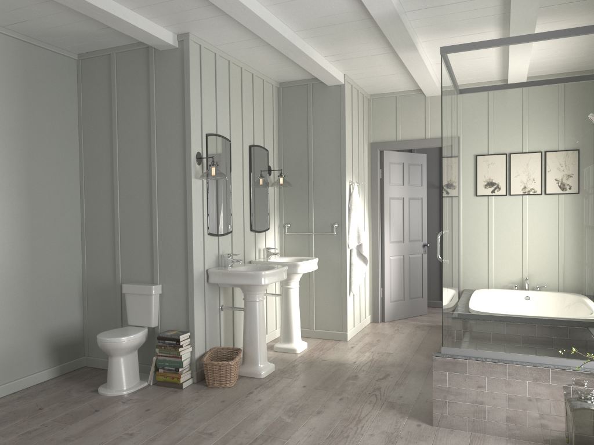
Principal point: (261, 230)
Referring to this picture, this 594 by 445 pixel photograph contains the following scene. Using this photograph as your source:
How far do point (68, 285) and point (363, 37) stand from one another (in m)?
3.26

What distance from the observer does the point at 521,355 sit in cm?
301

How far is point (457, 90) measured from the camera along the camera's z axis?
3.12 metres

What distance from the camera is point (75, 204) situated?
4.52m

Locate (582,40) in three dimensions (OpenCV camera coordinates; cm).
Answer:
(178, -105, 284)

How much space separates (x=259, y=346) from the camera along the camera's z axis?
4271mm

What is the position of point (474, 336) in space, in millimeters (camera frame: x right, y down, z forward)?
(1302, 651, 3133)

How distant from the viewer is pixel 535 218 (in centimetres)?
297

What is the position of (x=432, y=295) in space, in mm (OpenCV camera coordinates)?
(2422, 916, 7250)

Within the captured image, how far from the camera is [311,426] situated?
3.25 meters

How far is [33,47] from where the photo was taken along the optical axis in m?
4.12

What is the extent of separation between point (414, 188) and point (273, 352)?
2969 millimetres

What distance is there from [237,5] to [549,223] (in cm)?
231

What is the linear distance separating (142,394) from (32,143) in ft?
7.11

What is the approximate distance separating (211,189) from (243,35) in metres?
1.27

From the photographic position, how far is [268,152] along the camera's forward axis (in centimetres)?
541

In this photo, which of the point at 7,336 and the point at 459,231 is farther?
the point at 7,336

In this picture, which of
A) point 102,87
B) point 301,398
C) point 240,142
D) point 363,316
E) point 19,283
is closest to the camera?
point 301,398

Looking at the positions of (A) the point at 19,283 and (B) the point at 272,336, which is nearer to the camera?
(A) the point at 19,283

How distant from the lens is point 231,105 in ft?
15.2

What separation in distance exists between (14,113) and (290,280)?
279 centimetres

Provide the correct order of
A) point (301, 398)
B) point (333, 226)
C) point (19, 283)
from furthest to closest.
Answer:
point (333, 226), point (19, 283), point (301, 398)

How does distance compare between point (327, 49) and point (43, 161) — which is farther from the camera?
point (327, 49)
